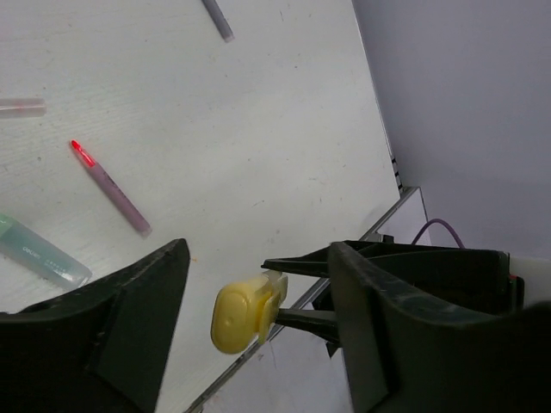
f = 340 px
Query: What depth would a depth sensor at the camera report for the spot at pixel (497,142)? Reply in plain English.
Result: 58.6 cm.
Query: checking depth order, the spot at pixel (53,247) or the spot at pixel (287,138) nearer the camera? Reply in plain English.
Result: The spot at pixel (53,247).
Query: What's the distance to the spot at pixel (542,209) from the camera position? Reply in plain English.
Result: 59.1 cm, roughly.
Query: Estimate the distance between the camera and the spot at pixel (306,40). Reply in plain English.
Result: It's roughly 49.5 cm from the lens.
